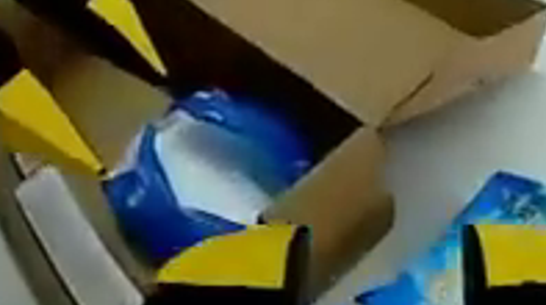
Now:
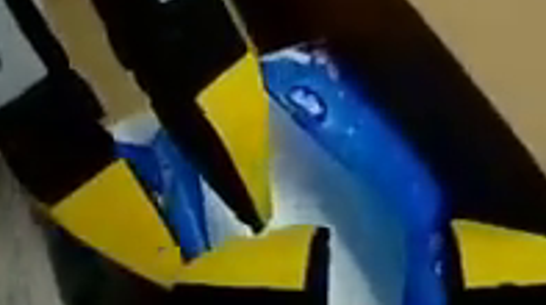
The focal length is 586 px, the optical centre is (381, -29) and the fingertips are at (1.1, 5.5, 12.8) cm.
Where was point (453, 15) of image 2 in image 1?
[287, 44]
